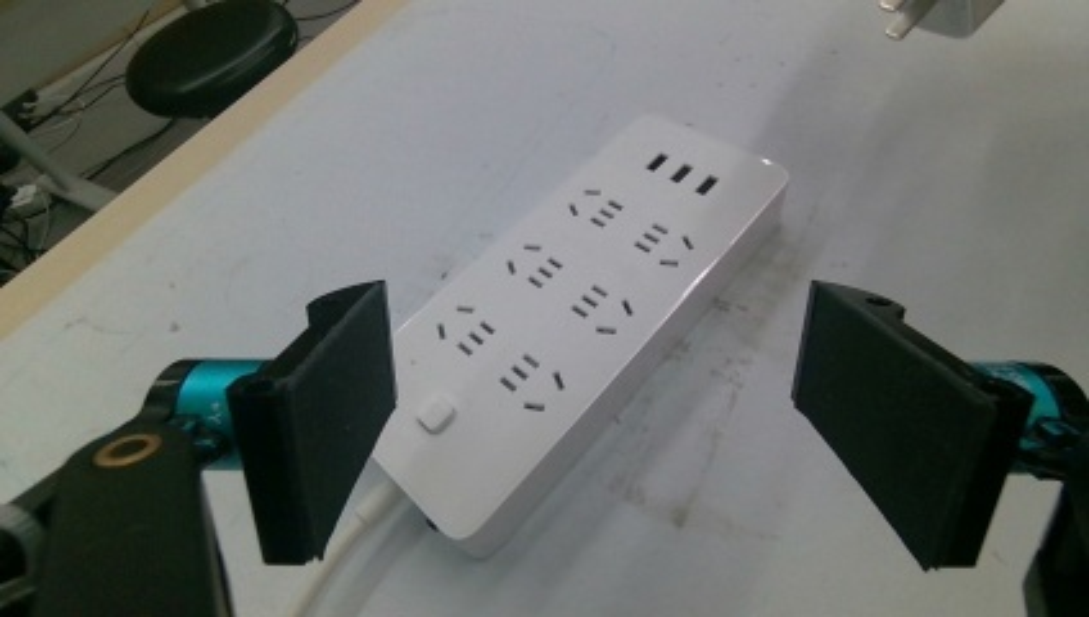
breadth of the power strip located at [530, 348] (inches):
3.5
the power strip located at [530, 348] depth estimate (inches):
8.8
